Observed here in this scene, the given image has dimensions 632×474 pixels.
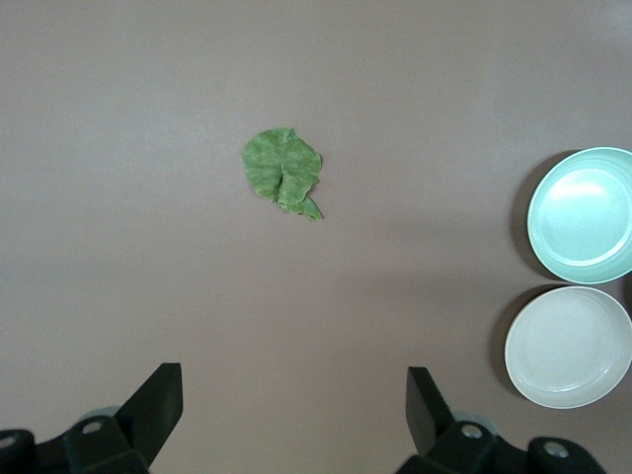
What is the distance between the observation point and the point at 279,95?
543 mm

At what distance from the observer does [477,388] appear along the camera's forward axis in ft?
2.003

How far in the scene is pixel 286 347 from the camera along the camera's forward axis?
0.599 metres

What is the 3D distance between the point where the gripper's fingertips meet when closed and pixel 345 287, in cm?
42.4

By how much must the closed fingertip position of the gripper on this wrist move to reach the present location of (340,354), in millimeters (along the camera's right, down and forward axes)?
(44, 115, 437)

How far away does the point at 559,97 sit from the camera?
544 millimetres

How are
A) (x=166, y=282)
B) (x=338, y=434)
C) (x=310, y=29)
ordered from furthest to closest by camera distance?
(x=338, y=434) > (x=166, y=282) > (x=310, y=29)

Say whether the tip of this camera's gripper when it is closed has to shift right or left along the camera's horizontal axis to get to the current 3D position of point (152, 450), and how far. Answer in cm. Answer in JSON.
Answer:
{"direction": "left", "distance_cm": 4.6}

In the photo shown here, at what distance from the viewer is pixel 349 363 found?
1.980ft

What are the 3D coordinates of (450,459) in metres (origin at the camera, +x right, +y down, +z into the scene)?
(0.033, 0.054, 0.094)

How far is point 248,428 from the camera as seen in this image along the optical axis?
619 millimetres

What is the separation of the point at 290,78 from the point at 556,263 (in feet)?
1.548

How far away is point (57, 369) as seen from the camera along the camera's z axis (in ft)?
1.982

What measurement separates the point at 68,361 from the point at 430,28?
0.742 m

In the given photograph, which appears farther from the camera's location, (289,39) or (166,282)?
(166,282)

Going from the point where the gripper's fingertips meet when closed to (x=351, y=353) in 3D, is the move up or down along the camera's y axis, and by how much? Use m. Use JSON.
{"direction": "down", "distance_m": 0.113}

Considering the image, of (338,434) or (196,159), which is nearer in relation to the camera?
(196,159)

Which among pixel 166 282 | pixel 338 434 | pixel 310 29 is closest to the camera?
pixel 310 29

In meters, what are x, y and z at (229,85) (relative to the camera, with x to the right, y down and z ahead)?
(-0.127, -0.221, 0.541)

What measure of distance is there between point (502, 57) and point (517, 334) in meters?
0.407

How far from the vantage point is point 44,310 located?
0.590 meters

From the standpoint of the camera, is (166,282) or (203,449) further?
(203,449)

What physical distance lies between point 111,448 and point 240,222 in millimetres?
481

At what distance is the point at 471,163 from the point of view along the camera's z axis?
0.558 meters

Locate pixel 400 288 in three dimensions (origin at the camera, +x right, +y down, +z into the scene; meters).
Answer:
(0.124, 0.073, 0.586)

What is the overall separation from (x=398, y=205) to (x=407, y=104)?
14.5 cm

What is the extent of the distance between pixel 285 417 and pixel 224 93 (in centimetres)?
50.7
